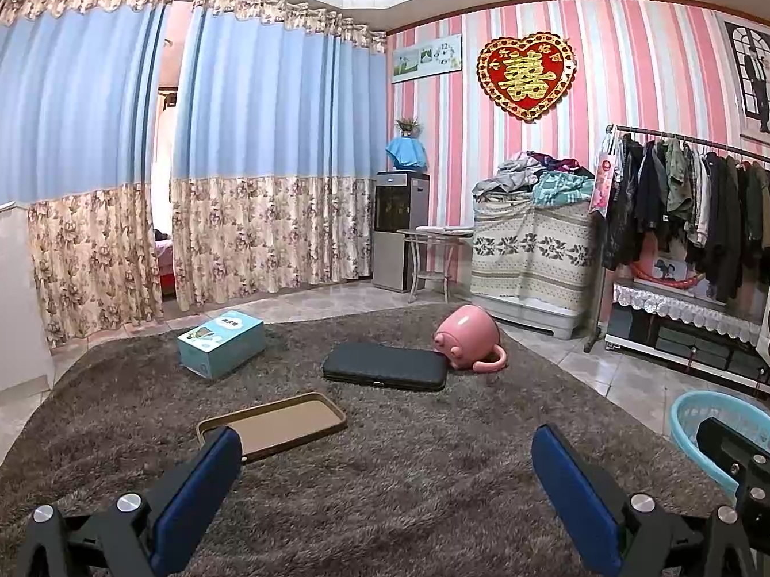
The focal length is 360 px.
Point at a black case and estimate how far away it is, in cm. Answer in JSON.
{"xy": [376, 364], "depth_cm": 45.4}
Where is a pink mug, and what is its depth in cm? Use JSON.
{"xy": [466, 338], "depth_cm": 45.8}
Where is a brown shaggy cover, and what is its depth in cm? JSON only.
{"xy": [395, 561], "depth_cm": 19.7}
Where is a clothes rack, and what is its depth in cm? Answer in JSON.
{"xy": [613, 131], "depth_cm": 154.1}
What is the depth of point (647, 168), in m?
1.37
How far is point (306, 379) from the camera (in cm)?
44.0
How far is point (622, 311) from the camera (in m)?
1.78
